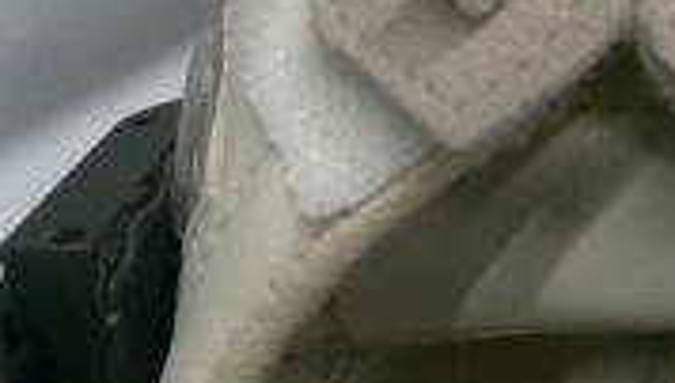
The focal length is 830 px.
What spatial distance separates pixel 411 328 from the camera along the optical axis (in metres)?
0.063

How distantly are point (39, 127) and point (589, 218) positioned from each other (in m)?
0.119

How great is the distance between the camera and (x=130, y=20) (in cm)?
16.1

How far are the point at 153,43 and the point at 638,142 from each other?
0.394 ft

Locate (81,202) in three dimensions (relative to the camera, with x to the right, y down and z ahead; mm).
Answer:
(-23, 1, 80)

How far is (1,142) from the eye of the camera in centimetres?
15.1

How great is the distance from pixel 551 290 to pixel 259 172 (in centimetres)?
2.3

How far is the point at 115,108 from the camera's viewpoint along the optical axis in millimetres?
153

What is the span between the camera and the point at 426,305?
0.062 meters

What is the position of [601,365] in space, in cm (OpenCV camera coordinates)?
(2.8, 1.9, 8.6)

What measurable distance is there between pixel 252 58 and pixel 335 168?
13mm

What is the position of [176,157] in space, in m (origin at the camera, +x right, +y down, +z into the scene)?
(-0.017, -0.004, 0.091)

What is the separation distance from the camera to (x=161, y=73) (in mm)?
156

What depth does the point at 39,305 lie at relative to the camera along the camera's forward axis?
0.075 m

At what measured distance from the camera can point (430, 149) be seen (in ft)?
0.158

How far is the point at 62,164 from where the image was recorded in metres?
0.149
